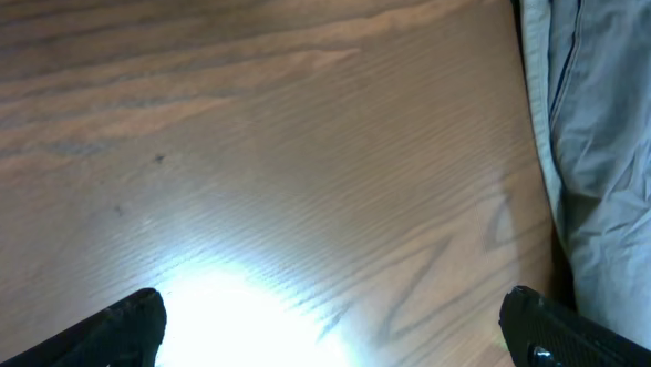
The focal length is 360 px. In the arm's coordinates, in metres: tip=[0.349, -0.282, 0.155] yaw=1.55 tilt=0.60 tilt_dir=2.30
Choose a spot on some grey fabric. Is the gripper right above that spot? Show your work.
Grey fabric: at (616, 41)
Where the gripper would land: (223, 215)
Error right in the picture: about 0.363 m
Error up in the picture: about 0.157 m
Picture right, in the arm's axes = (cos(yaw), sin(yaw)) = (cos(1.55), sin(1.55)) = (0.021, 1.000)
Picture up, in the arm's axes = (-sin(yaw), cos(yaw)) = (-1.000, 0.021)
Move = error right * picture right + error up * picture up = 0.363 * (0.021, 1.000) + 0.157 * (-1.000, 0.021) = (-0.149, 0.366) m
Goal = tip + move = (0.349, -0.282) + (-0.149, 0.366) = (0.200, 0.084) m
Distance to move = sqrt((-0.149)^2 + 0.366^2) = 0.395 m
Lined up (within 0.02 m)? 0.395 >= 0.02, so no
